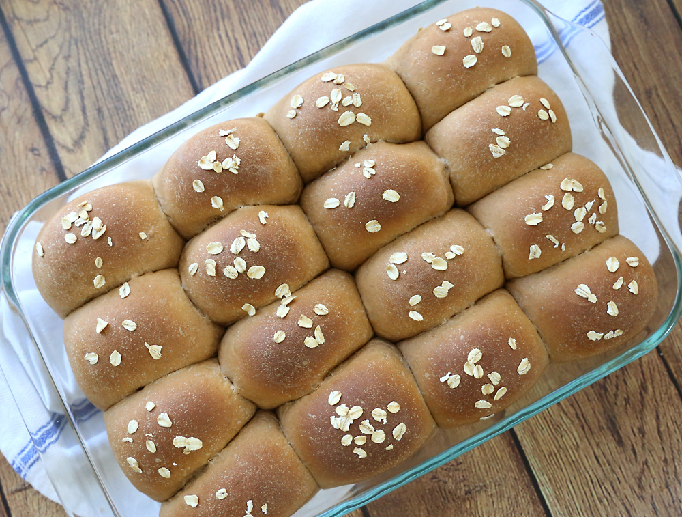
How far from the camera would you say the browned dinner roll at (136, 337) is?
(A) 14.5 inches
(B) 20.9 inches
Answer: (A) 14.5 inches
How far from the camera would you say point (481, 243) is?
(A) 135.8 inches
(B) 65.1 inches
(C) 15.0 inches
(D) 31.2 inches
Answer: (C) 15.0 inches
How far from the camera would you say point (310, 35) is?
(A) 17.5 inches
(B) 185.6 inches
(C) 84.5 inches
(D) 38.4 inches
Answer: (A) 17.5 inches
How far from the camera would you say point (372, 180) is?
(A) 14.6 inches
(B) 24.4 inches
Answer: (A) 14.6 inches
